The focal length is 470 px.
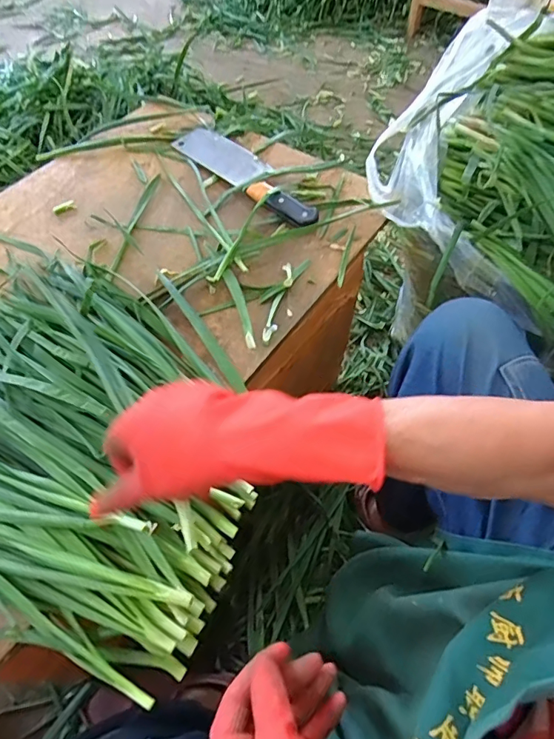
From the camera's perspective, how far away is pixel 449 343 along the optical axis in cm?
44.7

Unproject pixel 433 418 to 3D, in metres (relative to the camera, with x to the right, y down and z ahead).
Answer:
(0.093, 0.029, 0.281)

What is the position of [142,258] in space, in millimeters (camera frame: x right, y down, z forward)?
(-162, -135, 572)

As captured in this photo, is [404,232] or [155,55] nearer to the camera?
[404,232]

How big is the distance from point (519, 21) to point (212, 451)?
0.63m

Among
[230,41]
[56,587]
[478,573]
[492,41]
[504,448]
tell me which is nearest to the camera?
[504,448]

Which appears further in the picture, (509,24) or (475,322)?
(509,24)

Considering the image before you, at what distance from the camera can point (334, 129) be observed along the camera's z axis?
134.5 cm

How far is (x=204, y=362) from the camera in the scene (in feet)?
1.60

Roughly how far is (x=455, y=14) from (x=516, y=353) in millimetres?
1660

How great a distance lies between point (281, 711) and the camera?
26.7 cm

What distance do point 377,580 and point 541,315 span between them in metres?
0.33

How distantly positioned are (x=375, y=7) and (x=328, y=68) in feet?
1.26

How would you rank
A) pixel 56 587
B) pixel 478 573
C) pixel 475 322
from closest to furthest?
pixel 56 587 < pixel 478 573 < pixel 475 322

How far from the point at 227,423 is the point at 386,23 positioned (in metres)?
1.93

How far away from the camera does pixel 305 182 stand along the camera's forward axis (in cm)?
65.4

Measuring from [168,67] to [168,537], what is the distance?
1.19 metres

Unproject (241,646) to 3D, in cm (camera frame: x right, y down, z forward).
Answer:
(-4.8, 37.7, 64.5)

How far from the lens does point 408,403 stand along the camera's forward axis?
29.3 centimetres

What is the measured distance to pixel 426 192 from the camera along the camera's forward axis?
55.4cm

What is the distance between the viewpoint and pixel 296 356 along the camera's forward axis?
1.902ft

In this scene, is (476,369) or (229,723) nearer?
(229,723)

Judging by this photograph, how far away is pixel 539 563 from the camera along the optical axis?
1.237ft
